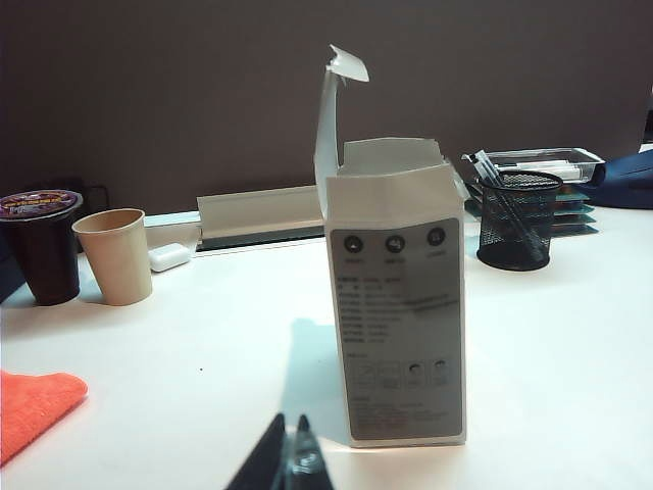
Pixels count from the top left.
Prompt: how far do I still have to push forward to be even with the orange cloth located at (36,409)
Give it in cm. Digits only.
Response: 18.4

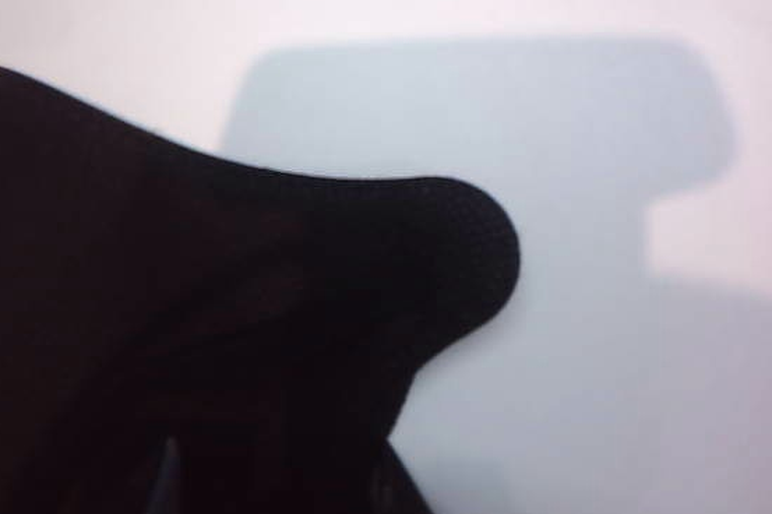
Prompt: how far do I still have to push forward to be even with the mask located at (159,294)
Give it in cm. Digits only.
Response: 2.1

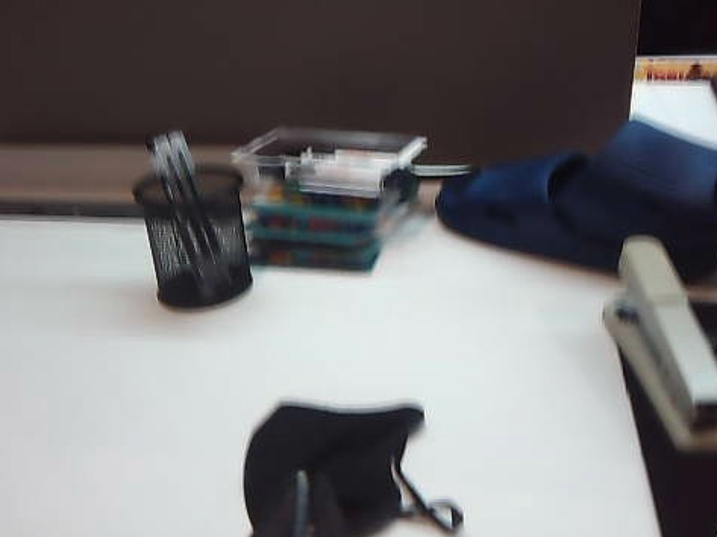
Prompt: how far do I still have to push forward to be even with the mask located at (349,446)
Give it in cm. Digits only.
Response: 22.4

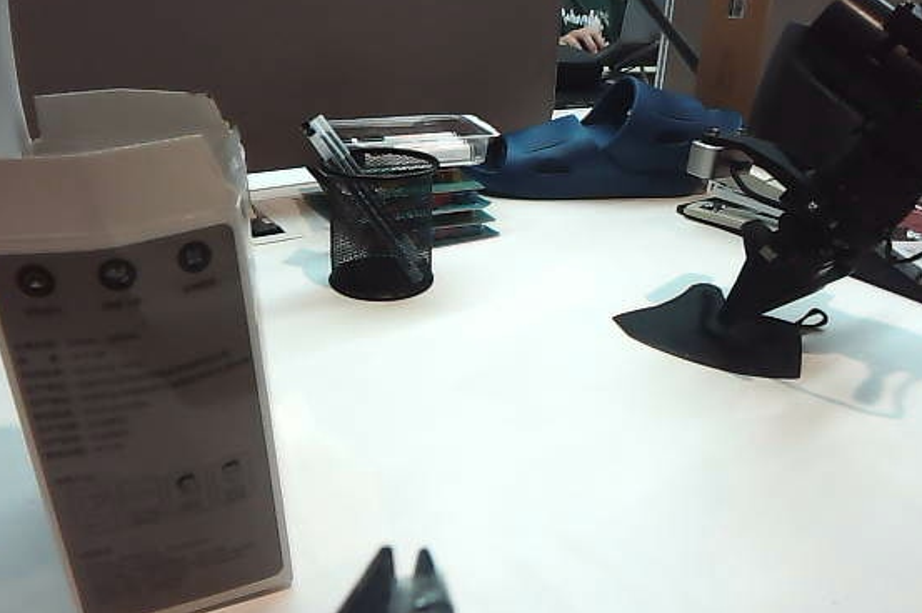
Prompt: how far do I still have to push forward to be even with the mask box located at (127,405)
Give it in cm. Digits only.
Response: 13.5

